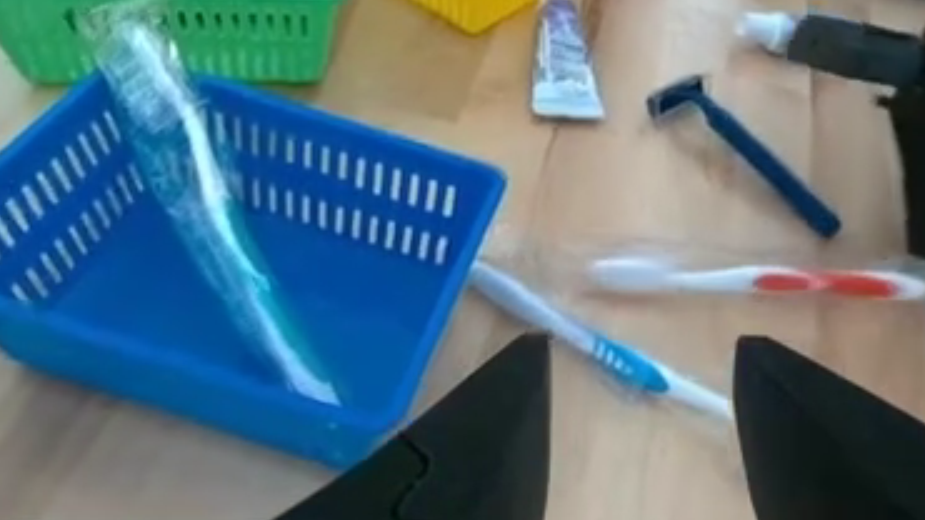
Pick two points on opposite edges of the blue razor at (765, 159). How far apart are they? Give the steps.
Actual size ≈ 10.3 cm
Edge pixels: (665, 87), (829, 205)
Size in pixels = √((829 − 665)² + (205 − 87)²) = 202 px
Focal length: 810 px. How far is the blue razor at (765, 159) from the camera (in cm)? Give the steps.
Distance = focal length × actual size ÷ size in pixels = 810 × 10.3 ÷ 202 = 41.3 cm
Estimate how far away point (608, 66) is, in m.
0.45
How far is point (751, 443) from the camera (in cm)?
9.7
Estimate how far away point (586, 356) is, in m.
0.32
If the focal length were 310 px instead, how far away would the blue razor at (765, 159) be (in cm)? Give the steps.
Distance = focal length × actual size ÷ size in pixels = 310 × 10.3 ÷ 202 = 15.8 cm
